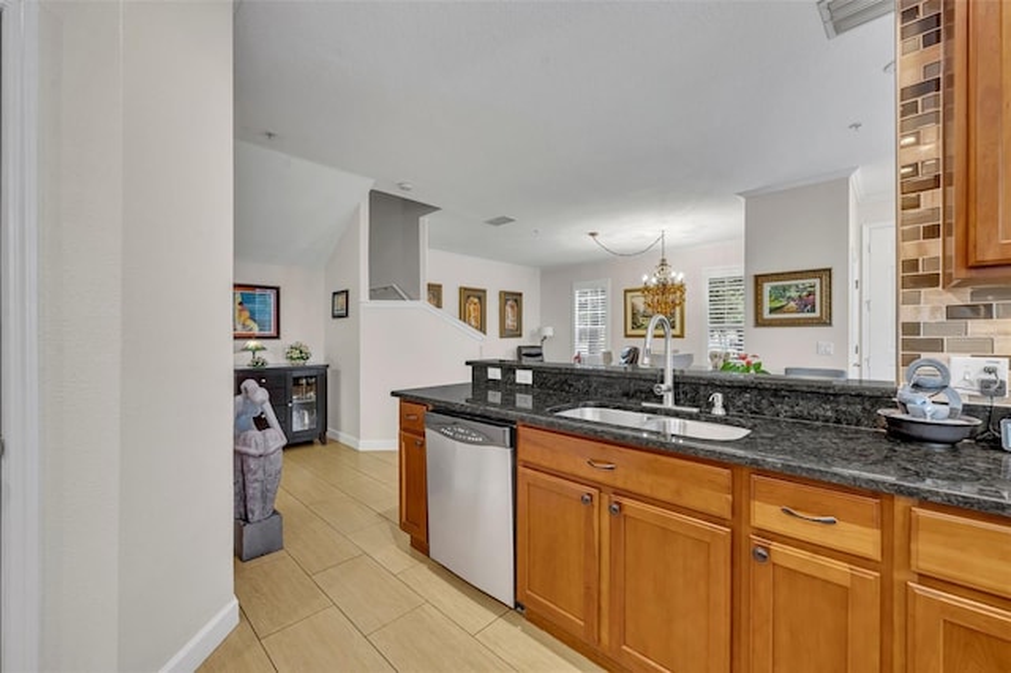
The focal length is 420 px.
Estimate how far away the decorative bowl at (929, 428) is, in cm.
124.9
